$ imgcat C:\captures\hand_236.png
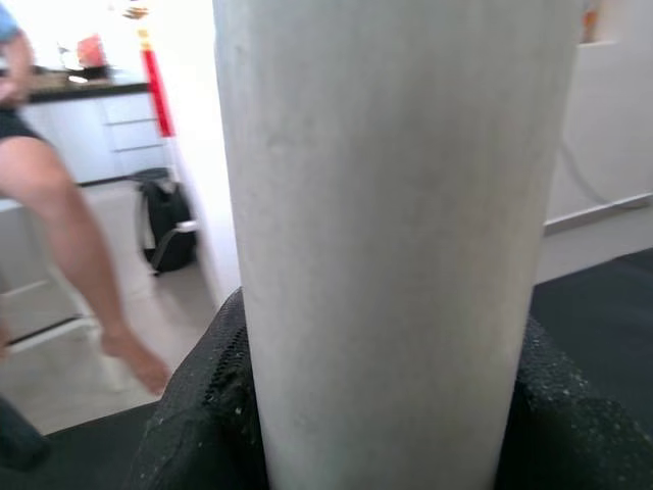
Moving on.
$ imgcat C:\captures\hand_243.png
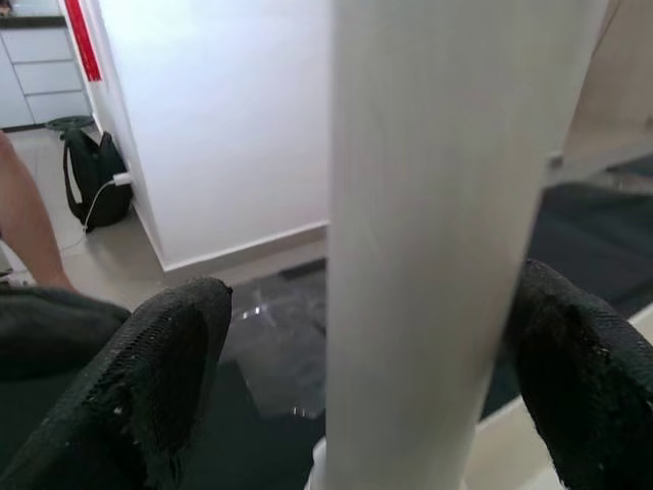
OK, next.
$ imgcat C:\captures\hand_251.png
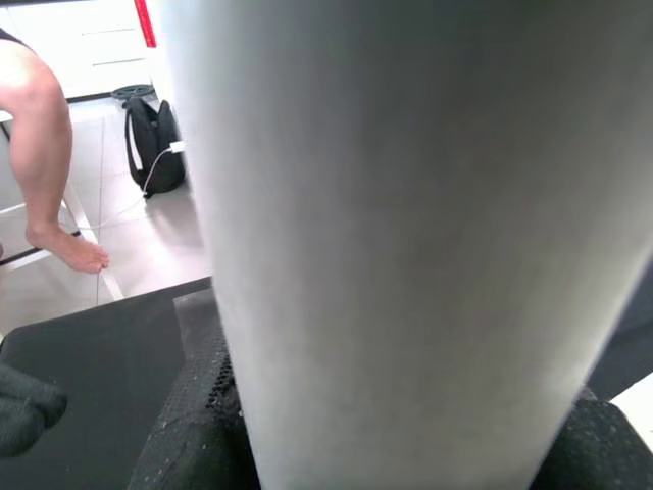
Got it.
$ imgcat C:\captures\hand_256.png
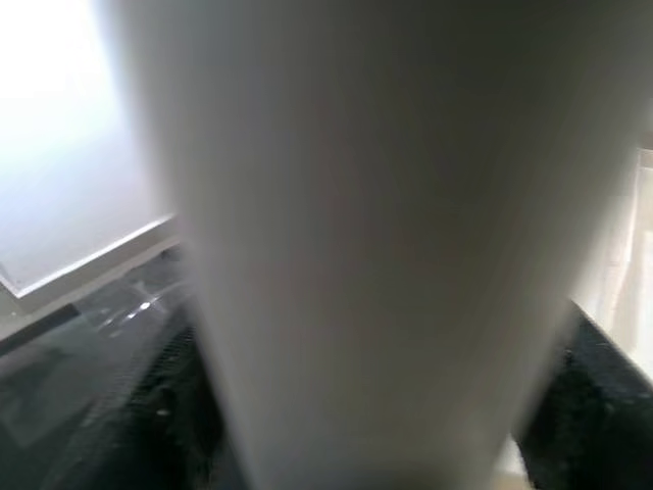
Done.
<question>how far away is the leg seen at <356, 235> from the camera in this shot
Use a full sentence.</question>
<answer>Relative to the camera, the leg seen at <356, 235> sits at a depth of 50 millimeters.</answer>
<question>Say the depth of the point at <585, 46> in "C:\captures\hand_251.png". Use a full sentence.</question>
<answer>The camera's distance to the point at <585, 46> in "C:\captures\hand_251.png" comes out to 35 millimeters.</answer>
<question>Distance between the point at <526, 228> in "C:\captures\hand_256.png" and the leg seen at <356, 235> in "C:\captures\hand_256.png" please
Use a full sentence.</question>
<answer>A string stretched from the point at <526, 228> in "C:\captures\hand_256.png" to the leg seen at <356, 235> in "C:\captures\hand_256.png" would measure 21 millimeters.</answer>
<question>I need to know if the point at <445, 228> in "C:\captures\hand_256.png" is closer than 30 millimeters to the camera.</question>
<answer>no</answer>
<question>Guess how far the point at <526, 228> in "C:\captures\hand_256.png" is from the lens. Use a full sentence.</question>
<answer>The camera's distance to the point at <526, 228> in "C:\captures\hand_256.png" comes out to 50 millimeters.</answer>
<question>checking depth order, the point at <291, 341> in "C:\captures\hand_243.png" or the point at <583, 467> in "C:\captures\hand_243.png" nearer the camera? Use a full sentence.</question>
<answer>Of the point at <291, 341> in "C:\captures\hand_243.png" and the point at <583, 467> in "C:\captures\hand_243.png", the shallower in depth is the point at <583, 467> in "C:\captures\hand_243.png".</answer>
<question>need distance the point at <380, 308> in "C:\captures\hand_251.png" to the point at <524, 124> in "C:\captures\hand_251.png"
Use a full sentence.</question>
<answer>The vector from the point at <380, 308> in "C:\captures\hand_251.png" to the point at <524, 124> in "C:\captures\hand_251.png" has a length of 24 millimeters.</answer>
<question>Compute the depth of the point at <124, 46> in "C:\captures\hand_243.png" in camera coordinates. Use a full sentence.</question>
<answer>The point at <124, 46> in "C:\captures\hand_243.png" has a depth from the camera of 960 millimeters.</answer>
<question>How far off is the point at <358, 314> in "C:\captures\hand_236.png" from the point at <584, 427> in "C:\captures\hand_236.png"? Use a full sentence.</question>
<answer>The estimated distance from the point at <358, 314> in "C:\captures\hand_236.png" to the point at <584, 427> in "C:\captures\hand_236.png" is 36 millimeters.</answer>
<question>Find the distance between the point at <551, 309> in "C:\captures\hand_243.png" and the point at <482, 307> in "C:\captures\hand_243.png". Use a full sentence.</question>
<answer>The Euclidean distance from the point at <551, 309> in "C:\captures\hand_243.png" to the point at <482, 307> in "C:\captures\hand_243.png" measures 20 millimeters.</answer>
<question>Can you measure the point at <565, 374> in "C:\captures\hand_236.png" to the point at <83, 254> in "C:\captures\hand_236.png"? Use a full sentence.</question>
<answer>The segment joining the point at <565, 374> in "C:\captures\hand_236.png" and the point at <83, 254> in "C:\captures\hand_236.png" has a length of 1018 millimeters.</answer>
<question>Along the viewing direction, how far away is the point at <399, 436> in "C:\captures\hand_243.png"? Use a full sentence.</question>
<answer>Seen from the camera, the point at <399, 436> in "C:\captures\hand_243.png" lies at a depth of 74 millimeters.</answer>
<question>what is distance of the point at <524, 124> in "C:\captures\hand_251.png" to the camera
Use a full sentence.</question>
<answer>Looking through the camera, the point at <524, 124> in "C:\captures\hand_251.png" is about 38 millimeters away.</answer>
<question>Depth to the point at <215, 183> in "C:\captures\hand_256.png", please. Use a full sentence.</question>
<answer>The point at <215, 183> in "C:\captures\hand_256.png" has a depth from the camera of 51 millimeters.</answer>
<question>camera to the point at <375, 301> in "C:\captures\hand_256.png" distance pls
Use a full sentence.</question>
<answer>The point at <375, 301> in "C:\captures\hand_256.png" is at a depth of 55 millimeters.</answer>
